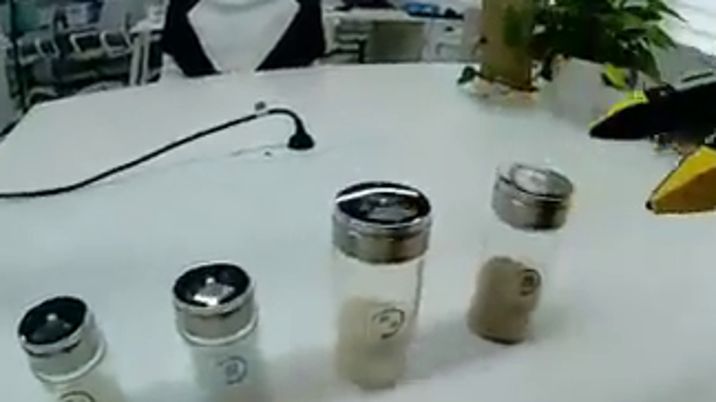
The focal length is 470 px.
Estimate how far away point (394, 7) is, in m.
3.227
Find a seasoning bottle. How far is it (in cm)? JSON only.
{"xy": [381, 217], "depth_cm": 24.0}
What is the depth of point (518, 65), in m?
1.038
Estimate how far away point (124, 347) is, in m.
0.315
